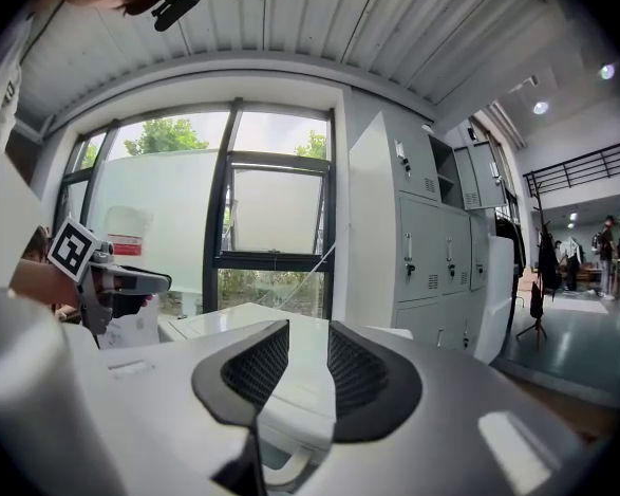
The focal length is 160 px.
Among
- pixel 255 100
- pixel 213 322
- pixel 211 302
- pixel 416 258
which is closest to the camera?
pixel 213 322

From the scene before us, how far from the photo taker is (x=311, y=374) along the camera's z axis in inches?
6.03

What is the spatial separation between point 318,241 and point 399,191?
0.798 m

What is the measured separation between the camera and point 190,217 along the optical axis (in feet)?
3.406

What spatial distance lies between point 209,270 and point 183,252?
0.933 ft

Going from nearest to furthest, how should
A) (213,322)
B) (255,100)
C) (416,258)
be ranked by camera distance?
(213,322) < (416,258) < (255,100)

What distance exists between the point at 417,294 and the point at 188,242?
4.736 feet

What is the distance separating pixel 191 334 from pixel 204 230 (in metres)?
1.074

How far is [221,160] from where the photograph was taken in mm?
1041

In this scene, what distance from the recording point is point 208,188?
106.9 cm

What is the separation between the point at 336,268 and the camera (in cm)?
112.2

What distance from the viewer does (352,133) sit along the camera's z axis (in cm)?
99.6

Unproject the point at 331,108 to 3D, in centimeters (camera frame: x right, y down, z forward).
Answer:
(20.9, -133.5, 123.3)

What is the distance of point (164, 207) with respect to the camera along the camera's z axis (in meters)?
0.999

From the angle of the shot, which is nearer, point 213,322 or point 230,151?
point 213,322

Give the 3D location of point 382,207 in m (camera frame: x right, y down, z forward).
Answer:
(0.310, -0.169, 0.635)

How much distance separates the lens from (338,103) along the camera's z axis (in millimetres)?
1103

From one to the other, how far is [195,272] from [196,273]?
0.46 inches

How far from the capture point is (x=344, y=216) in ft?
3.314

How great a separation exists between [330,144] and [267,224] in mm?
878

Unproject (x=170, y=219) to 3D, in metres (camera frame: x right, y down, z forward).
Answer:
(-1.096, -0.220, 1.007)

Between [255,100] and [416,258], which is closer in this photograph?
[416,258]
